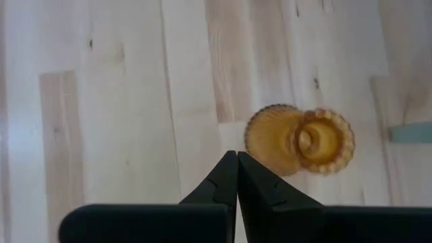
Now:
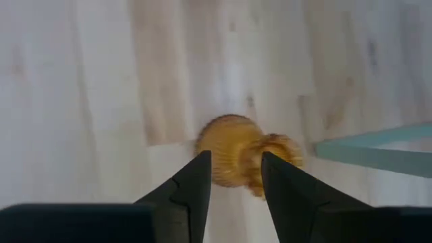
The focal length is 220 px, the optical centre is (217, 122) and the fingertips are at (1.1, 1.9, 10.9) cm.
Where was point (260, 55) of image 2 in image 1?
[327, 39]
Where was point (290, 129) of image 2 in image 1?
[360, 111]
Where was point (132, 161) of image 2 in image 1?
[204, 136]
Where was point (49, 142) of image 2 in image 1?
[139, 118]
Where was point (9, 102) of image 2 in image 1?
[111, 85]
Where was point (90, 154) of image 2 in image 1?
[170, 130]
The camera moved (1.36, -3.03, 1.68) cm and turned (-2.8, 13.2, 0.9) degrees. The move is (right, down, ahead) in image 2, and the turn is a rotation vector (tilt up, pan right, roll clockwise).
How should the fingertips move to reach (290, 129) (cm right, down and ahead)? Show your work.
Match in image 1: (360, 111)
Lens distortion: small
Without the rotation = (360, 111) rotated by (2.8, -13.2, -0.9) degrees = (296, 100)
Parallax in y = 100 - 129 = -29 px
Pixels from centre = 100 - 122 = -22 px
Depth = (focal length * move down - pixels from centre * move ahead) / parallax = (220 * (-3.03) - (-22) * 1.68) / (-29) = (-666.6 - (-36.96)) / (-29) = -629.64 / (-29) = 21.7 cm
Right of the camera = (x - centre x) * depth / focal length = (290 - 217) * 21.7 / 220 = 7.2 cm
Down from the camera = (y - centre y) * depth / focal length = (129 - 122) * 21.7 / 220 = 0.7 cm
Offset = (right, down, depth) - fingertips = (7.2, 0.7, 21.7) - (1.1, 1.9, 10.9) = (6.1, -1.2, 10.8) cm
Between the fingers? no
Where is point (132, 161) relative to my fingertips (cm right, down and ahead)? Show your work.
Match in image 1: (204, 136)
Lens distortion: small
Without the rotation = (204, 136) rotated by (2.8, -13.2, -0.9) degrees = (152, 126)
Parallax in y = 126 - 161 = -35 px
Pixels from centre = 126 - 122 = 4 px
Depth = (focal length * move down - pixels from centre * move ahead) / parallax = (220 * (-3.03) - 4 * 1.68) / (-35) = (-666.6 - 6.72) / (-35) = -673.32 / (-35) = 19.2 cm
Right of the camera = (x - centre x) * depth / focal length = (132 - 217) * 19.2 / 220 = -7.4 cm
Down from the camera = (y - centre y) * depth / focal length = (161 - 122) * 19.2 / 220 = 3.4 cm
Offset = (right, down, depth) - fingertips = (-7.4, 3.4, 19.2) - (1.1, 1.9, 10.9) = (-8.5, 1.5, 8.3) cm
Between the fingers? no
